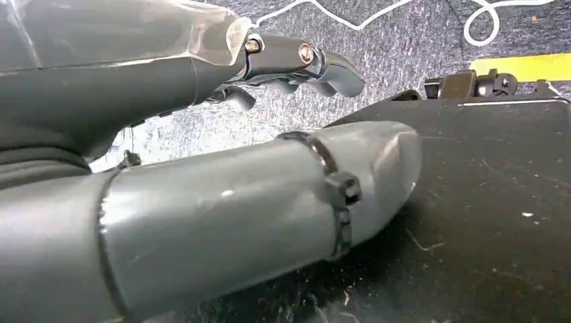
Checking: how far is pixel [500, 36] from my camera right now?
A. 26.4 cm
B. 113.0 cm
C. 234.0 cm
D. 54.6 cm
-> D
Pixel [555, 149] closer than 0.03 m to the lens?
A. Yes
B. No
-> B
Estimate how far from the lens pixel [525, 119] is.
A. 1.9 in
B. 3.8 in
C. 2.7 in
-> B
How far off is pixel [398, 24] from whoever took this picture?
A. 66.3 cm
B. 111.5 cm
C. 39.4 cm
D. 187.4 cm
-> A
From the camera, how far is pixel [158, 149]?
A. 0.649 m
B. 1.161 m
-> B
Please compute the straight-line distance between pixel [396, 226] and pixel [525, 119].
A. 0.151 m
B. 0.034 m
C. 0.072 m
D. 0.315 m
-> C
